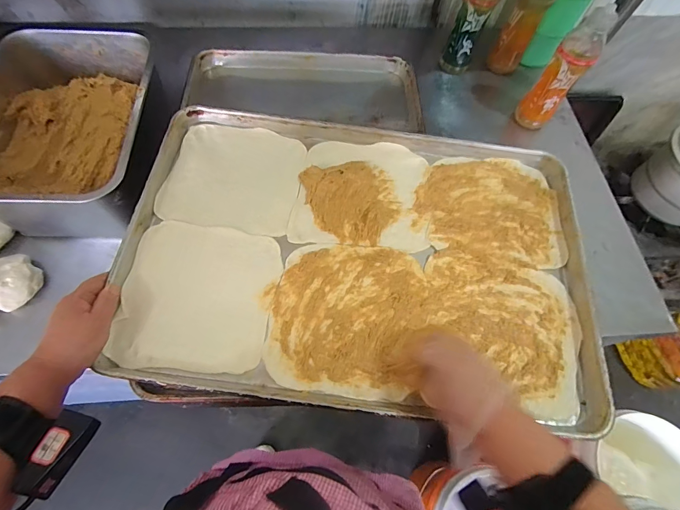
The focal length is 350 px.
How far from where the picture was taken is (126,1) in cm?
84.3

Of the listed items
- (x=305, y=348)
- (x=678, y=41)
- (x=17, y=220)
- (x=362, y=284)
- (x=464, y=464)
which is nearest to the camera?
(x=464, y=464)

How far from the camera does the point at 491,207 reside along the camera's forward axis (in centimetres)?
53.6

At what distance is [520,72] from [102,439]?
1.59m

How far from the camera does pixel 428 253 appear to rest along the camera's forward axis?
1.621 ft

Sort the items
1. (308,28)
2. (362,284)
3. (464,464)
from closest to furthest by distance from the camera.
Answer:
(464,464)
(362,284)
(308,28)

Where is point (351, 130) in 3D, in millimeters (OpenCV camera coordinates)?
(17, -194, 556)

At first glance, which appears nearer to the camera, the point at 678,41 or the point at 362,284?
the point at 362,284

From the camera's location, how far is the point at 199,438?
1168 mm

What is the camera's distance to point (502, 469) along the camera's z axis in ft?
0.97

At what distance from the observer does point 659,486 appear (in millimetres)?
1027

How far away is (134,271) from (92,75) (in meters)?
0.45

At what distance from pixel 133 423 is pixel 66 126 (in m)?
0.98

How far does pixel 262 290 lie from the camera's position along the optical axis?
1.486 ft

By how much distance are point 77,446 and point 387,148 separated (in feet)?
1.74

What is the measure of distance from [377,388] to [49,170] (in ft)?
2.11

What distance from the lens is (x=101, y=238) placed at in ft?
2.03

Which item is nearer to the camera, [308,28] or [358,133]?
[358,133]

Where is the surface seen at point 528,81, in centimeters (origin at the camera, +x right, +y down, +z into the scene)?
(42.9, -39.5, 83.9)

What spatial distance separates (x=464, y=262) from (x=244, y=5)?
0.85 m

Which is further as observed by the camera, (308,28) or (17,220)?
(308,28)

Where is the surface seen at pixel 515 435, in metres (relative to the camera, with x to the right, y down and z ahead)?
(0.148, 0.154, 0.301)

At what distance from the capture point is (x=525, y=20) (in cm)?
75.9
